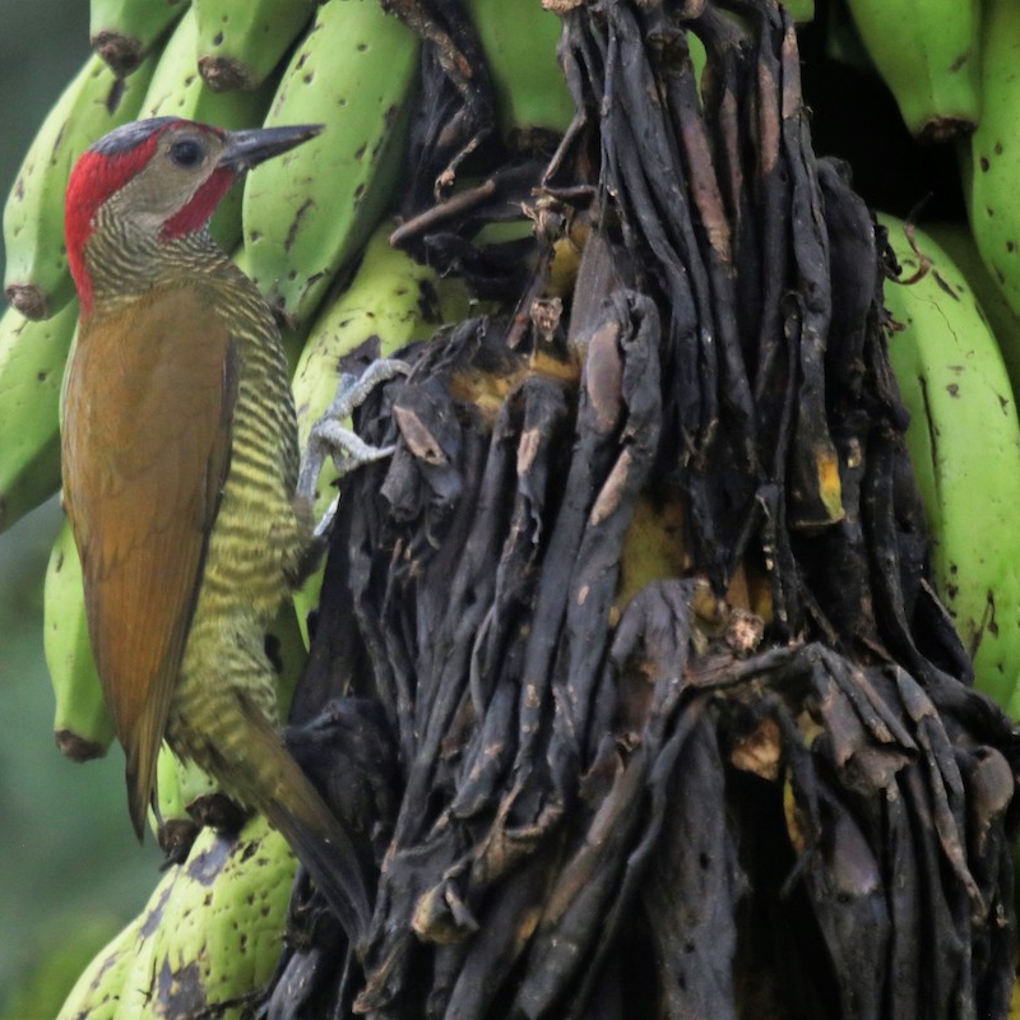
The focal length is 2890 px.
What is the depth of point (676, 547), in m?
0.588
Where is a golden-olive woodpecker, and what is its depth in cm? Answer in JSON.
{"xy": [189, 480], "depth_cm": 79.7}
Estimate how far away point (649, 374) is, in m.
0.577
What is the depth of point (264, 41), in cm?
70.0
